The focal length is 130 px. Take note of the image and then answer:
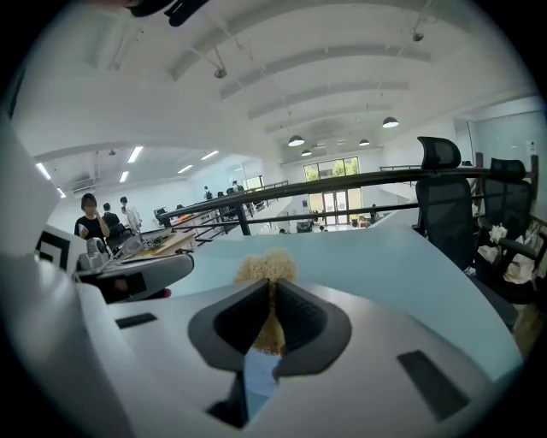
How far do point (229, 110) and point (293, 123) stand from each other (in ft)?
9.111

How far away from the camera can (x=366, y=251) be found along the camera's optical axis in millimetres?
426

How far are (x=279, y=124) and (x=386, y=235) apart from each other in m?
5.923

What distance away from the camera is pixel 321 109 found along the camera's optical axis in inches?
154.76

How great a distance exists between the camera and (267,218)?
1.056 metres

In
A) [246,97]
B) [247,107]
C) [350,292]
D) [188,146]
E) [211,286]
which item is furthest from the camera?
[247,107]

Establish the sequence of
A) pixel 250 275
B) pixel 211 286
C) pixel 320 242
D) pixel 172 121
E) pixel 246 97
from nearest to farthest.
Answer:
1. pixel 250 275
2. pixel 211 286
3. pixel 320 242
4. pixel 172 121
5. pixel 246 97

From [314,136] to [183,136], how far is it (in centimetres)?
583.0

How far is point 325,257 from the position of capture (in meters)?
0.462

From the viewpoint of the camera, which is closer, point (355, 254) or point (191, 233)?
point (355, 254)

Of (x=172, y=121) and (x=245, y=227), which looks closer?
(x=245, y=227)

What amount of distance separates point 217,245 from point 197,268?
240 mm

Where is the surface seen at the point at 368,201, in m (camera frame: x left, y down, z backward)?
(-5.096, -0.660, -5.860)

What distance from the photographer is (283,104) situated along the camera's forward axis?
3.578 metres

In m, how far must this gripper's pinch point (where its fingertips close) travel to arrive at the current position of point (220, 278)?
0.451

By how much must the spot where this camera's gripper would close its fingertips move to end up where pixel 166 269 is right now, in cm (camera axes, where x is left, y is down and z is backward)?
(11.9, 1.2, -1.3)

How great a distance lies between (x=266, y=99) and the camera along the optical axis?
329.1 cm

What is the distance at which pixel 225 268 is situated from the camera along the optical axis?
525mm

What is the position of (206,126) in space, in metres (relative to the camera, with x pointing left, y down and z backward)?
(1.566, -2.077, -2.492)

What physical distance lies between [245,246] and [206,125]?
3219 mm

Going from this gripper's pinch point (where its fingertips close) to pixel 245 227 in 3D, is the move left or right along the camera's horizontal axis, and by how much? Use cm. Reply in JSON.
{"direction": "left", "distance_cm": 22.6}

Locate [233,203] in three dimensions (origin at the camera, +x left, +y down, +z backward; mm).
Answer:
(325, -90, -1047)

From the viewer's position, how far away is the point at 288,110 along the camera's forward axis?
3.917 m

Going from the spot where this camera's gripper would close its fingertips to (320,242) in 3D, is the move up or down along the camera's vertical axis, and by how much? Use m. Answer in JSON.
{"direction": "down", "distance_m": 0.084}

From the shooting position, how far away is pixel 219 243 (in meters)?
0.818

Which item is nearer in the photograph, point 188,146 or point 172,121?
point 172,121

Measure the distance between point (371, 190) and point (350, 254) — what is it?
24.201ft
